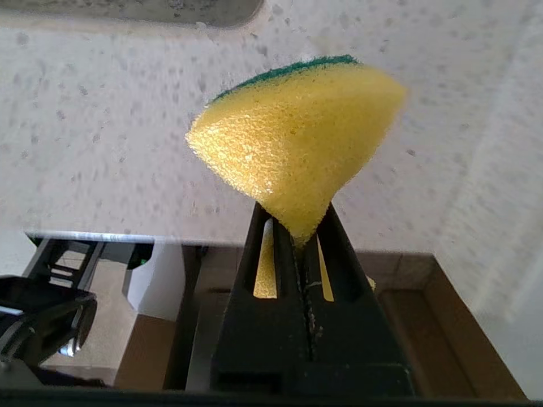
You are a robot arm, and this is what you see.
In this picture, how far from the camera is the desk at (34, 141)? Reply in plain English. Close to 15.8 cm.
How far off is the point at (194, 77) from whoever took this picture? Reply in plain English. Its depth is about 14.8 cm.
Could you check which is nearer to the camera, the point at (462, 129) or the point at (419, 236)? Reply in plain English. the point at (462, 129)
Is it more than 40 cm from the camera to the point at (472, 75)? no
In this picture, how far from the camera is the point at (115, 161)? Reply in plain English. About 16.5 cm.
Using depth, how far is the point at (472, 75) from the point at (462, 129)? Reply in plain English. My estimate is 2.3 cm.
